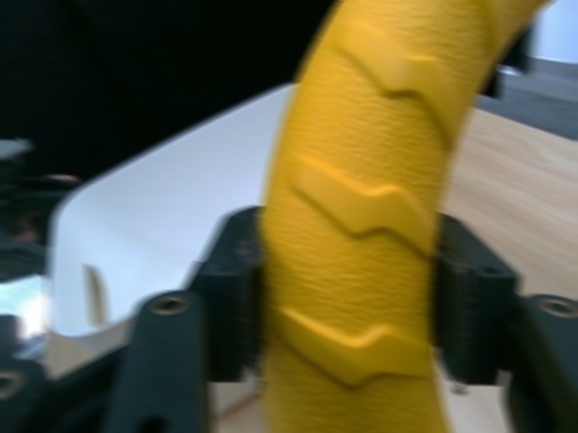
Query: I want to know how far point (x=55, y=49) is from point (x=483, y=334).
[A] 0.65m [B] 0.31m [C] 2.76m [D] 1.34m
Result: D
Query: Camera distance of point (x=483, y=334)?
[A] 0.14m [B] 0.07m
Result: B
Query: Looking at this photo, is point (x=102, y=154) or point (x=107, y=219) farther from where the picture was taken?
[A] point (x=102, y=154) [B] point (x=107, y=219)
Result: A
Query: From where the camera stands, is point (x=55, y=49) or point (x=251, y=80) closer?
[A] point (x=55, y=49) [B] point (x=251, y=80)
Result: A
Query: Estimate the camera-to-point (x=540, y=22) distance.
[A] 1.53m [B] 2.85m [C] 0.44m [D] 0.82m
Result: A
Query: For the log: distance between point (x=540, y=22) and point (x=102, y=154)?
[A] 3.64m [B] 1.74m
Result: B
